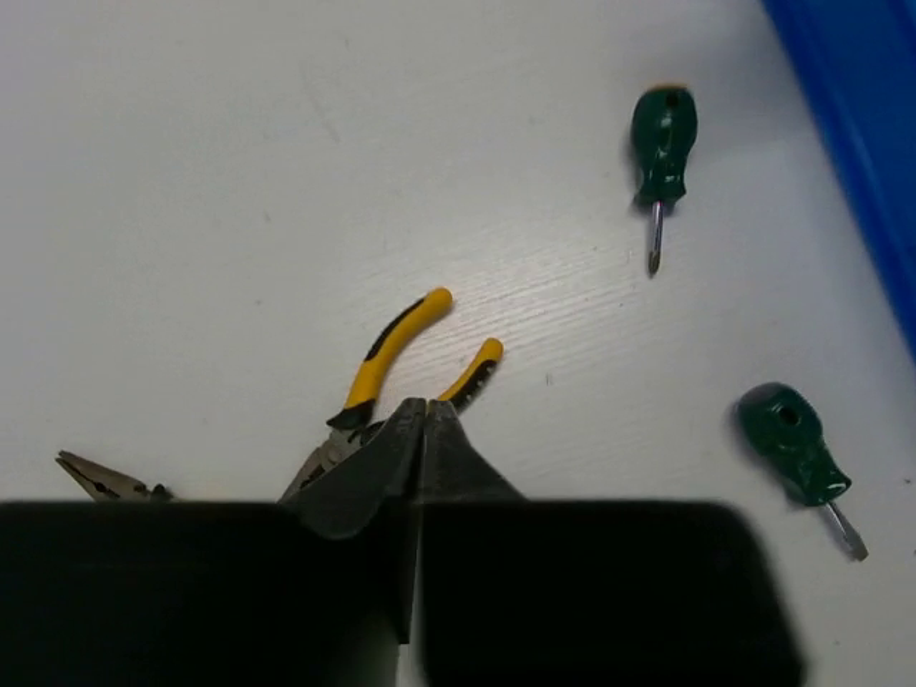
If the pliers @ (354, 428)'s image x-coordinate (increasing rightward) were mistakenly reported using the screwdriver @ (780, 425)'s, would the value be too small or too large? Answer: Too large.
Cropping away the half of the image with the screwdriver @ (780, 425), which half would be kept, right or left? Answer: Left.
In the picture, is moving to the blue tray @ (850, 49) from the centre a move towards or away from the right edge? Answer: Towards.
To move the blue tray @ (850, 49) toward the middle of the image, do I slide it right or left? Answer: Left.
